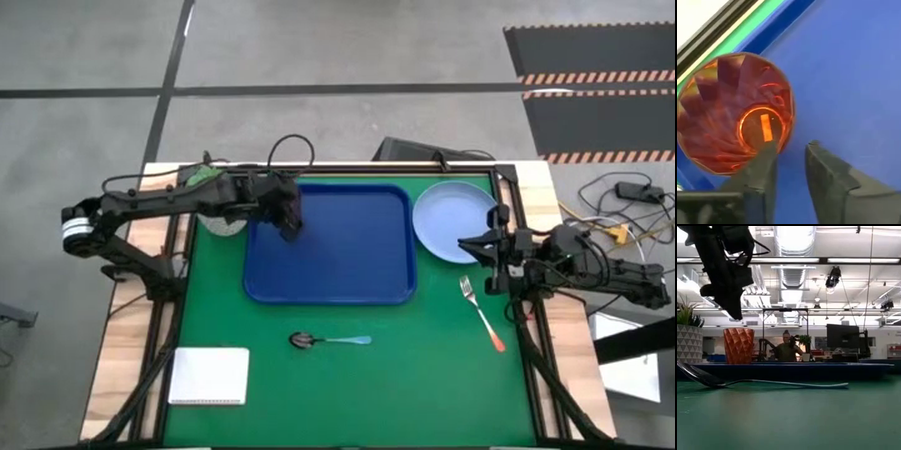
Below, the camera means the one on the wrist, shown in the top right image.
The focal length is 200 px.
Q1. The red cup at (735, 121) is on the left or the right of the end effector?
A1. left

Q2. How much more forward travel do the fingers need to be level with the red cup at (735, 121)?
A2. about 6.2 cm

